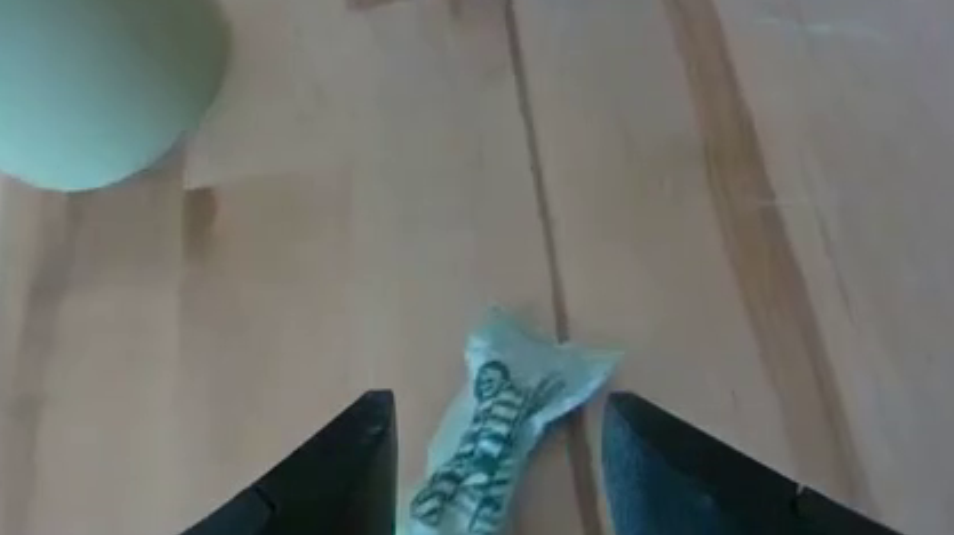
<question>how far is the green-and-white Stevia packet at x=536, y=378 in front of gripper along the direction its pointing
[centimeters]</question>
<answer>2.3 centimeters.</answer>
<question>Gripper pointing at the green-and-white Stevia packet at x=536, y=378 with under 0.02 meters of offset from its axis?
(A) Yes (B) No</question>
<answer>(A) Yes</answer>
